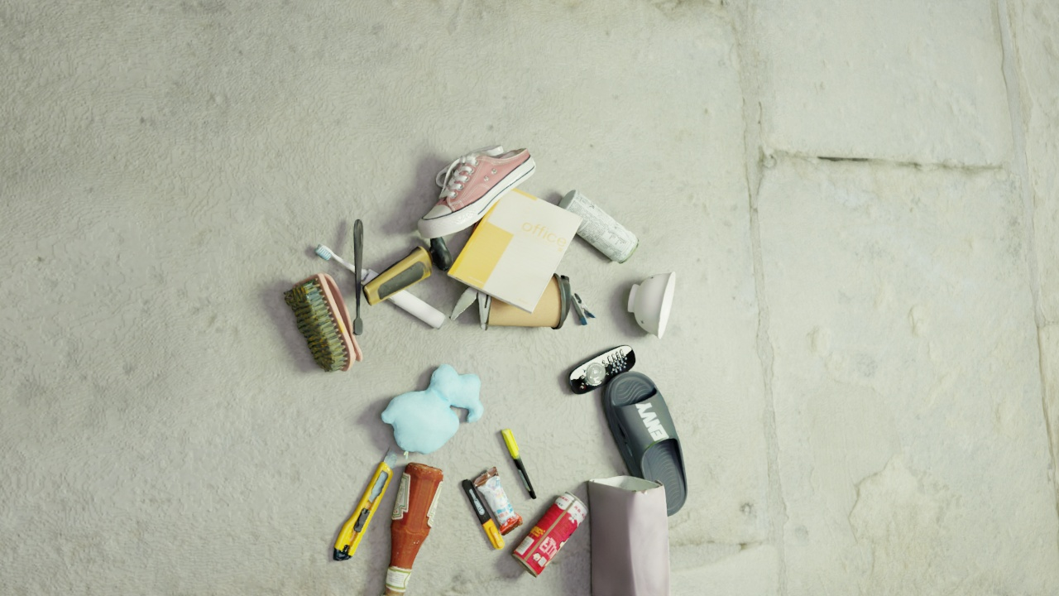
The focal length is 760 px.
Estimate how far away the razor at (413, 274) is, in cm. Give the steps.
Edges: (363, 291), (448, 250)
Actual size across the line of sight ≈ 14.2 cm
Size in pixels = sqrt((448 - 363)^2 + (291 - 250)^2) = 94 px
Distance from the camera = focal length * actual size / size in pixels = 760 * 14.2 / 94 = 114.8 cm
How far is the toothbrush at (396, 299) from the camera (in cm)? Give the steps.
Edges: (317, 246), (442, 323)
Actual size across the line of sight ≈ 22.2 cm
Size in pixels = sqrt((442 - 317)^2 + (323 - 246)^2) = 147 px
Distance from the camera = focal length * actual size / size in pixels = 760 * 22.2 / 147 = 114.8 cm
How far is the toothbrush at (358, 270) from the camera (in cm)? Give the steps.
Edges: (358, 219), (358, 335)
Actual size across the line of sight ≈ 17.2 cm
Size in pixels = 335 - 219 = 116 px
Distance from the camera = focal length * actual size / size in pixels = 760 * 17.2 / 116 = 112.7 cm
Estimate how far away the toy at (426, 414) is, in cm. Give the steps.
Edges: (394, 440), (480, 380)
Actual size across the line of sight ≈ 15.9 cm
Size in pixels = sqrt((480 - 394)^2 + (440 - 380)^2) = 105 px
Distance from the camera = focal length * actual size / size in pixels = 760 * 15.9 / 105 = 115.1 cm
